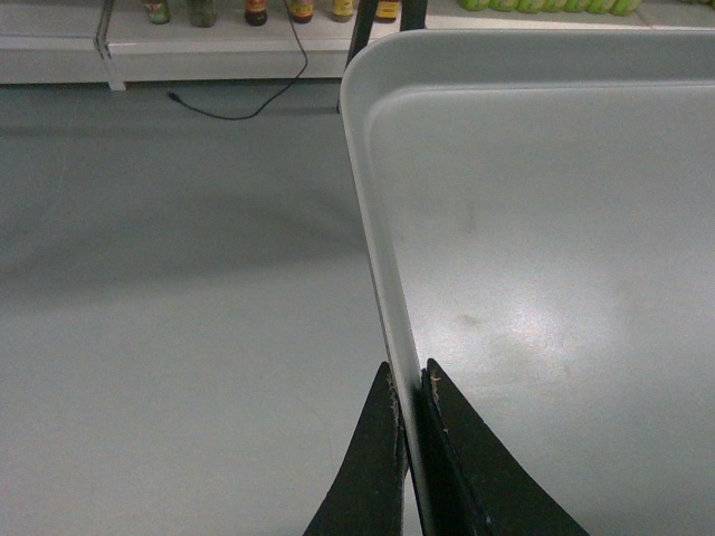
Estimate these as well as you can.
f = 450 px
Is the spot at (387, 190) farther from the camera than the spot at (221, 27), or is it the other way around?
spot at (221, 27)
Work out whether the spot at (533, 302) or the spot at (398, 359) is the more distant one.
spot at (533, 302)
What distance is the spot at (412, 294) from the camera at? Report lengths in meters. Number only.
0.113
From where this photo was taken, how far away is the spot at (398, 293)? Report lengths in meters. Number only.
0.110
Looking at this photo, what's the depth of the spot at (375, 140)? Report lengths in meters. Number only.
0.137
